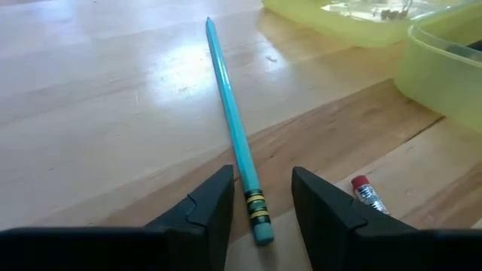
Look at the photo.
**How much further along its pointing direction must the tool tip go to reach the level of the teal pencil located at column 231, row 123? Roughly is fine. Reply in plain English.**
To be level with the teal pencil located at column 231, row 123, the gripper must still advance 3 centimeters.

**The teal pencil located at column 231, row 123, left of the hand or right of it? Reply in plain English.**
The teal pencil located at column 231, row 123 is positioned to the gripper's left.

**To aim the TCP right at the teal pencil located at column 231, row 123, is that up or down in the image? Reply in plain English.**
Pointing the TCP at the teal pencil located at column 231, row 123 means moving it in the image up.

